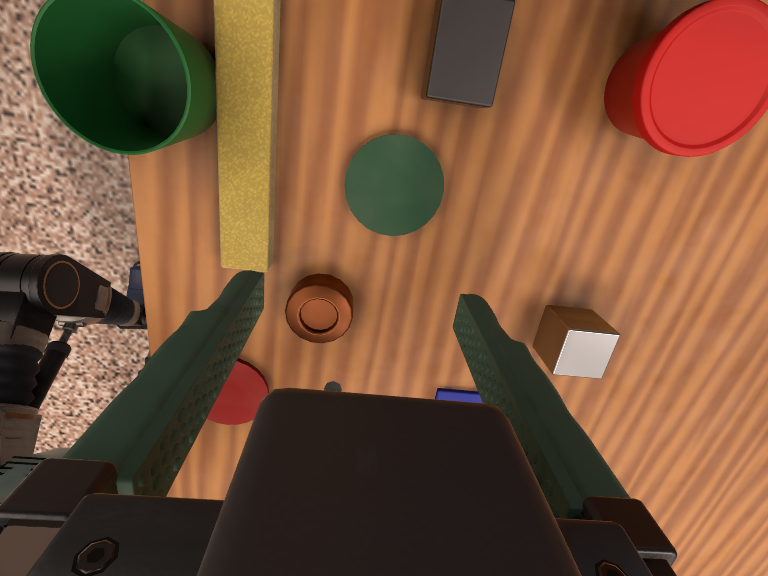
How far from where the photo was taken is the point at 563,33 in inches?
10.71

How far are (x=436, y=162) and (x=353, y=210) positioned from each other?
0.072 m

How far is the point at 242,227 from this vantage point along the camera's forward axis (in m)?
0.294

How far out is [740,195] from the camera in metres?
0.323

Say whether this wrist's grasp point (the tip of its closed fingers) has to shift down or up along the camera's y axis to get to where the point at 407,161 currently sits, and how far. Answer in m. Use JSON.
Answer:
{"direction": "up", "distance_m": 0.099}

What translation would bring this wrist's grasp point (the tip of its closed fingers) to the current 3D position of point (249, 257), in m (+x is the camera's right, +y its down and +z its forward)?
(-0.094, -0.029, 0.135)

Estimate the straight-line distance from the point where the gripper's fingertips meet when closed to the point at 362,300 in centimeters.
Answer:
17.9

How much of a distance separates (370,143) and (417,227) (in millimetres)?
73

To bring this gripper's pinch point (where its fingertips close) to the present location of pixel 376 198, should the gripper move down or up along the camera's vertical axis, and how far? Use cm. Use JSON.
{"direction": "up", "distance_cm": 7.4}

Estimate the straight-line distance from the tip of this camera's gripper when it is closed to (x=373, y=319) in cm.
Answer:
18.8

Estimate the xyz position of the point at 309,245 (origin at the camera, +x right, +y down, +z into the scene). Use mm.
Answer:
(-61, -35, 325)

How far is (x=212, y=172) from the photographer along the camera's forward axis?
0.299 meters

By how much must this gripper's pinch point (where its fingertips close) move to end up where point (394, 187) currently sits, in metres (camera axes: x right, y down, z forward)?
(0.017, -0.082, 0.134)

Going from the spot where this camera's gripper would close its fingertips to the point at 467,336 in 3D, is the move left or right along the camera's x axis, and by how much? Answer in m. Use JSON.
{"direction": "right", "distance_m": 0.041}

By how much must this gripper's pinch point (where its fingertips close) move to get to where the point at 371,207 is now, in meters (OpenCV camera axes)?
(0.000, -0.068, 0.139)

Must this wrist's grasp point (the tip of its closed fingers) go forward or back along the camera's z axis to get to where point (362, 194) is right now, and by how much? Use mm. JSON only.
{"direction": "forward", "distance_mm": 135}

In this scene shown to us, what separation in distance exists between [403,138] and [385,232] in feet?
0.233

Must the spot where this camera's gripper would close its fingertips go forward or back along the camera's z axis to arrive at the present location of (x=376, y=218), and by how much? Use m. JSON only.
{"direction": "forward", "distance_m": 0.143}

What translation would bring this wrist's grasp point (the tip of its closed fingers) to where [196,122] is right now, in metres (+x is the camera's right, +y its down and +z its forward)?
(-0.105, -0.106, 0.074)

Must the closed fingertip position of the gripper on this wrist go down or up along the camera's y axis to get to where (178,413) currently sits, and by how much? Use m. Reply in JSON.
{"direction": "down", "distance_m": 0.022}
